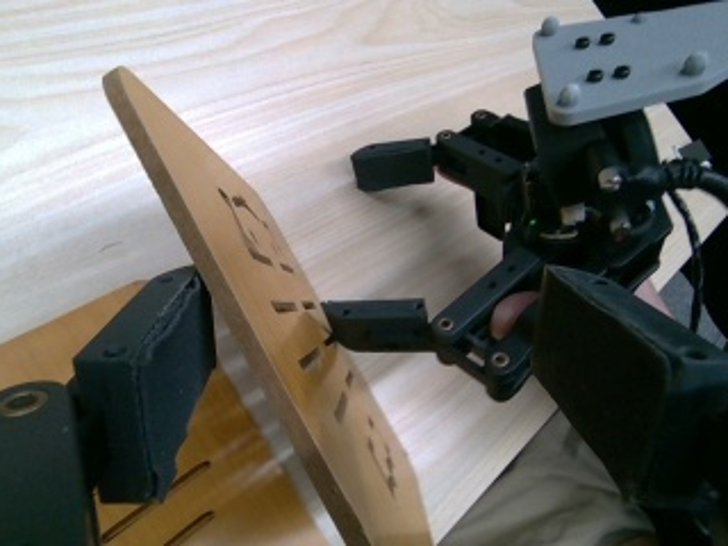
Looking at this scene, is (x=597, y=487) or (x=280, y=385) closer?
(x=280, y=385)

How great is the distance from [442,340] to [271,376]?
9.0 centimetres

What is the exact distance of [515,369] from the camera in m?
0.16

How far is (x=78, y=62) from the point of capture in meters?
0.21

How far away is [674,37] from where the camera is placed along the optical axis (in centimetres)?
15.0

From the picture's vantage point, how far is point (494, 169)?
22.3cm

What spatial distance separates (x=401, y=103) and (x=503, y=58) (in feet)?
0.41

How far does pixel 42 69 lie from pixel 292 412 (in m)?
0.20

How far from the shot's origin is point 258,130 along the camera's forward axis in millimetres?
248

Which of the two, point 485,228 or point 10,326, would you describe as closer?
point 10,326

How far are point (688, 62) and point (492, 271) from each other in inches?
3.32

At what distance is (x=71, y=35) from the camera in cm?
21.6

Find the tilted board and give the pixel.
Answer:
(269, 308)

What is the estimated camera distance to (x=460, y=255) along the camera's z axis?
11.31 inches

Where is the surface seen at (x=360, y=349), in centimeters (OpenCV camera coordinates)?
(-0.2, 3.0, 19.2)

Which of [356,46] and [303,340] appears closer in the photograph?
[303,340]

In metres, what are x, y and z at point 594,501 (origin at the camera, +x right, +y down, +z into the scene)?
(0.140, 0.139, 0.308)

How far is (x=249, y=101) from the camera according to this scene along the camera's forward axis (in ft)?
0.82
